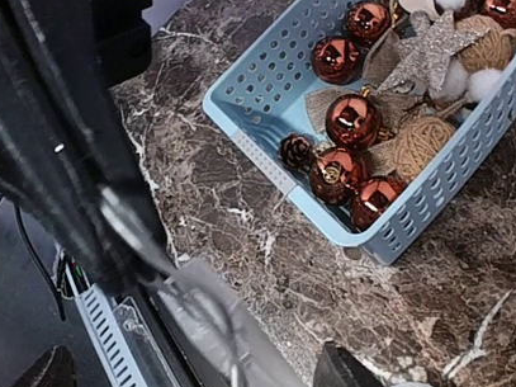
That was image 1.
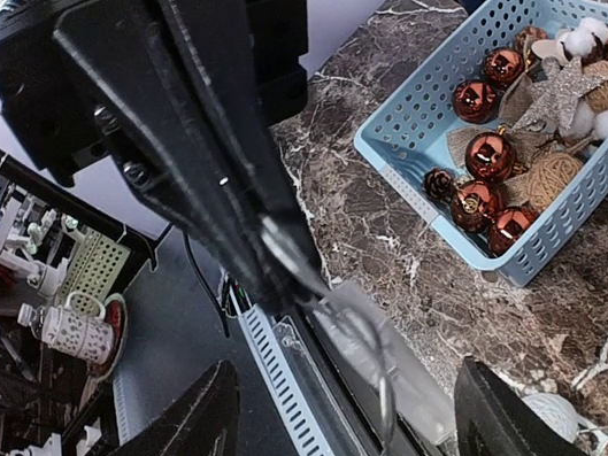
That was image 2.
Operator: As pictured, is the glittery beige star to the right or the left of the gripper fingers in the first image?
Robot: right
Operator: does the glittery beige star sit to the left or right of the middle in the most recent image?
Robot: right
